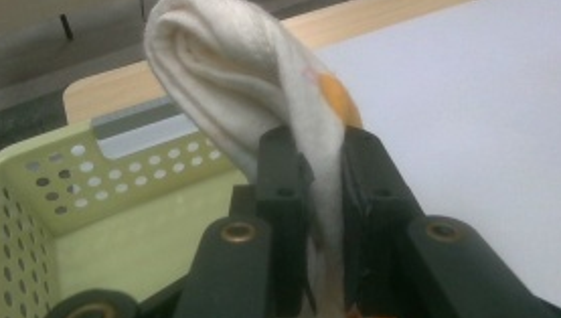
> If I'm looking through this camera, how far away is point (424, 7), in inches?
22 inches
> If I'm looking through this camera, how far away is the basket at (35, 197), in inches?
12 inches
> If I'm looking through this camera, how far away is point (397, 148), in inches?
15 inches
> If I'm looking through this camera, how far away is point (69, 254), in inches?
13 inches
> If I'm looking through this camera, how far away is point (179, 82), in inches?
5 inches
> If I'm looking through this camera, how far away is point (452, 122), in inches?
16 inches
